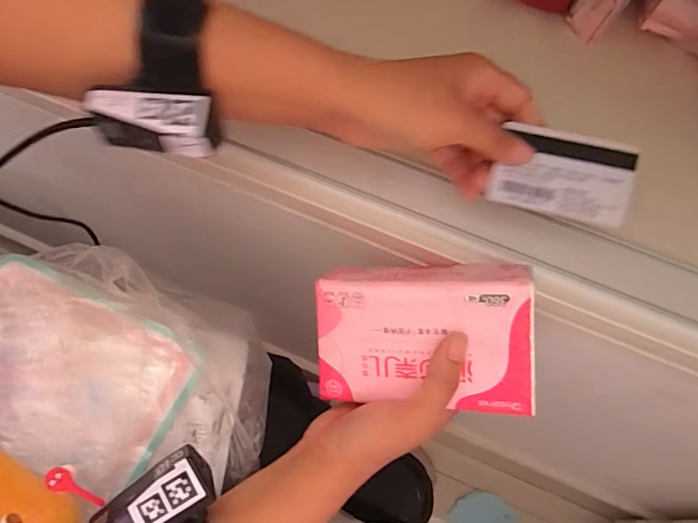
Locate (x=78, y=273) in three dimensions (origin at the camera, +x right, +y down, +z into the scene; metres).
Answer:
(-0.192, 0.008, 0.339)

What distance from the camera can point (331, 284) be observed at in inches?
12.88

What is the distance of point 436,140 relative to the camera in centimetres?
29.5

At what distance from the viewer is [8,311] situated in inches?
12.10

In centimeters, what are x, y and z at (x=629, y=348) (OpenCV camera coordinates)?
(21.1, 6.6, 36.0)

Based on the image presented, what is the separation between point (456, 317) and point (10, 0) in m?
0.297

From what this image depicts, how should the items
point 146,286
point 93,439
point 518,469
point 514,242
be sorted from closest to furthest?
1. point 93,439
2. point 146,286
3. point 514,242
4. point 518,469

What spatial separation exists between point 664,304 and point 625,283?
0.097 feet

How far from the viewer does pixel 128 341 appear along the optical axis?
0.320m

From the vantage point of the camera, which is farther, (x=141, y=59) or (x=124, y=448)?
(x=124, y=448)

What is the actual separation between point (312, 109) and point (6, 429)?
0.872 ft

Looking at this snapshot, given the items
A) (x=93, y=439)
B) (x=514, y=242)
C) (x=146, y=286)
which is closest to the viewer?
(x=93, y=439)

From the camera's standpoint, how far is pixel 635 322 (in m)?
0.343

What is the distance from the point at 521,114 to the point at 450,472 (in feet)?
2.244

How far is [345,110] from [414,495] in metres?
0.495

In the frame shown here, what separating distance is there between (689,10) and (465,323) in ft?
1.299

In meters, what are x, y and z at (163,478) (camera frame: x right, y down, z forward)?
(-0.106, 0.123, 0.272)

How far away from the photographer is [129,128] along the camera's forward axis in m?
0.264

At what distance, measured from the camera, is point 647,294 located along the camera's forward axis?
0.349 meters

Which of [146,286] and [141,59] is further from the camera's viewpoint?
[146,286]

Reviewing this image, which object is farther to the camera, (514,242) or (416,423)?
(514,242)

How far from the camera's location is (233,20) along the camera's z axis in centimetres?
27.0

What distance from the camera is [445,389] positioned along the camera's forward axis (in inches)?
11.28
